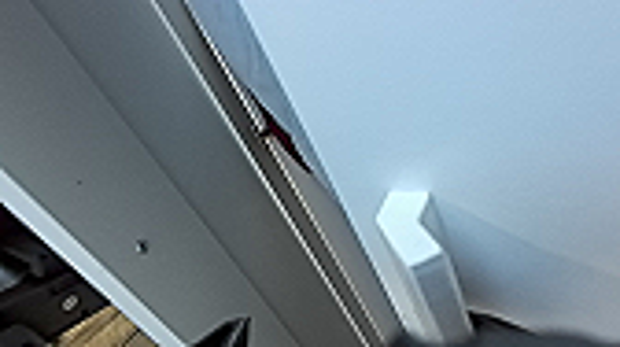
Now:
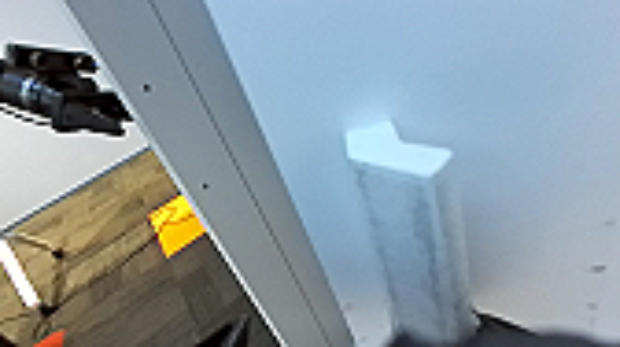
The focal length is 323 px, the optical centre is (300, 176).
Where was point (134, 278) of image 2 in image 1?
out of view
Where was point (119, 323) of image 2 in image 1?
out of view
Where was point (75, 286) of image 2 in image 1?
out of view
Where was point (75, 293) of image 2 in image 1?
out of view
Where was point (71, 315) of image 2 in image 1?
out of view
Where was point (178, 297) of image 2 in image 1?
out of view
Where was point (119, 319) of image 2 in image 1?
out of view
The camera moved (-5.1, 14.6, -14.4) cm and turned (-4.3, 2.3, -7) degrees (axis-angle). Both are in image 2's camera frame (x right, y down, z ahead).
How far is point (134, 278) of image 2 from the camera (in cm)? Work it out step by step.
Same point in image 1: out of view, so can't triangulate
Estimated depth ≈ 180.0 cm
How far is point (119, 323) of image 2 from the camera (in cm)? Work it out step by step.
Same point in image 1: out of view, so can't triangulate
Estimated depth ≈ 156.7 cm
